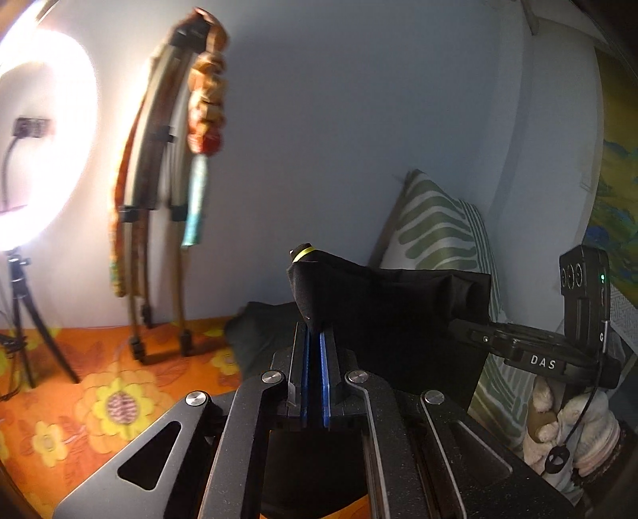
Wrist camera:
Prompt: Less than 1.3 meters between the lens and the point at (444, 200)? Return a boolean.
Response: true

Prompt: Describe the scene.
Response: A black gripper reaches over an orange floral cloth toward some dark fabric, with a green and white patterned pillow behind it. On the left, a bright ring light stands on a tripod beside a folded, leg-like object leaning on a pale wall. On the right, a gloved hand is next to a black device marked "DAS".

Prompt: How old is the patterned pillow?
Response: I can't tell the pillow's age from a photo.

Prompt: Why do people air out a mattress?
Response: Airing it out lets moisture and stale smells escape, keeping it fresher.

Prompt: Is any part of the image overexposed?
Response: Yes, the glowing ring light at the upper left is blown out to white.

